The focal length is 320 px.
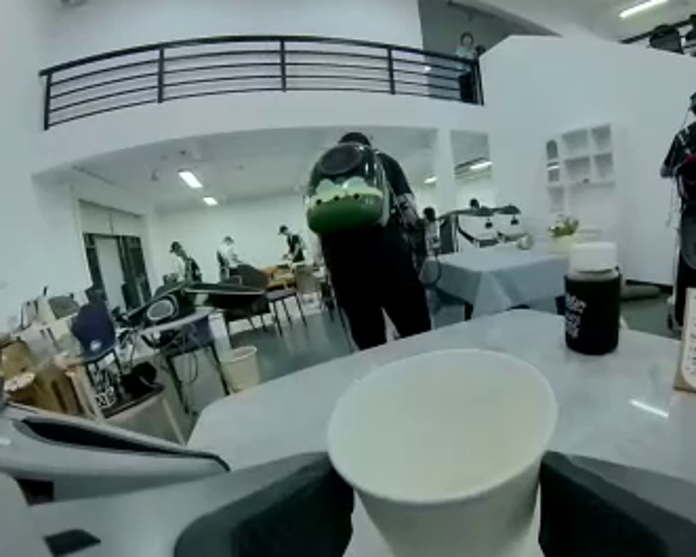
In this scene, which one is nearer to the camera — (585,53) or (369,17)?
(585,53)

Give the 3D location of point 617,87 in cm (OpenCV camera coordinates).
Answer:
(261.6, -212.4, 226.4)

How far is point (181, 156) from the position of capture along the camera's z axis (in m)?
4.002

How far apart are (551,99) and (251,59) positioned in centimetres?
366.3

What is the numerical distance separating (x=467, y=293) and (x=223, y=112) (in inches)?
142.54

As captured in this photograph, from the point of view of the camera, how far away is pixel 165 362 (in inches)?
79.10

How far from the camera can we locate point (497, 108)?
12.973ft

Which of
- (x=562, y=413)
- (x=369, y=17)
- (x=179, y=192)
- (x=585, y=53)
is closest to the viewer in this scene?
(x=562, y=413)

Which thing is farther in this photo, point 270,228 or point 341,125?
point 270,228

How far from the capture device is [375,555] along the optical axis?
171 mm

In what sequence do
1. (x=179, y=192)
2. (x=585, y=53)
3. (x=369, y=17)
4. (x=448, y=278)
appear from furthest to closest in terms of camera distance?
(x=179, y=192) → (x=369, y=17) → (x=585, y=53) → (x=448, y=278)

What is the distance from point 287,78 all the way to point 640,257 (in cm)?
452.3

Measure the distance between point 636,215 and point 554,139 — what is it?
139.4 centimetres

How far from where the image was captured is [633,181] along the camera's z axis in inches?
89.63

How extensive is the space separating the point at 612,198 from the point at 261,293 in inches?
133.05

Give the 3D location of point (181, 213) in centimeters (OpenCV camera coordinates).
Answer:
(-262.5, -101.5, 501.0)

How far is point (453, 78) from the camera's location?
4.292m

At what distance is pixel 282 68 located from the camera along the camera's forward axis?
3.649 m

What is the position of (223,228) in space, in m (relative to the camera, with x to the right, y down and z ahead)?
(-1.982, -0.797, 5.174)

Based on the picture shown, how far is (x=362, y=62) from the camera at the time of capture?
3954mm

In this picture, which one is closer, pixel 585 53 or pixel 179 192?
pixel 585 53

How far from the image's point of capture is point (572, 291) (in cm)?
36.1

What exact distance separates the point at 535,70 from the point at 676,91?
186.0 cm
